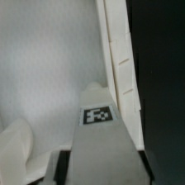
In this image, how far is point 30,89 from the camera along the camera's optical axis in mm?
169

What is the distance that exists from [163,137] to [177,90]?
0.132 ft

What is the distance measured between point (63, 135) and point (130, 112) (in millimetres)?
90

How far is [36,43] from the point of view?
163mm

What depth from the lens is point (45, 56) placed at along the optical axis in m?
0.165

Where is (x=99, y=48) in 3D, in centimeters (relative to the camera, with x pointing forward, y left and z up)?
(16.5, -0.7, 3.0)

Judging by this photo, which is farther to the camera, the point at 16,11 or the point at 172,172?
the point at 172,172

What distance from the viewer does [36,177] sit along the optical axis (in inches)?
5.80

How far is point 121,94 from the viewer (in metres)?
0.147

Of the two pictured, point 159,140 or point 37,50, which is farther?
point 159,140

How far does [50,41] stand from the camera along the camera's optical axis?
0.534 ft

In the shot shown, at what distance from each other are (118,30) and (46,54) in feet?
0.295

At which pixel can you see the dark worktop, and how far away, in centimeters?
[165, 82], 17.5 centimeters

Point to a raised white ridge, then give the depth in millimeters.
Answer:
(120, 58), 142 millimeters

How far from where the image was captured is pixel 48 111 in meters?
0.172

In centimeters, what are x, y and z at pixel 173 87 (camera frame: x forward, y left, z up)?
(17.6, -10.7, 0.3)

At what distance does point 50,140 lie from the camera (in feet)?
0.577

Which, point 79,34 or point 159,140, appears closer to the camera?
point 79,34

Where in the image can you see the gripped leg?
[101, 144]

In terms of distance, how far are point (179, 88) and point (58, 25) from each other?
0.541 ft
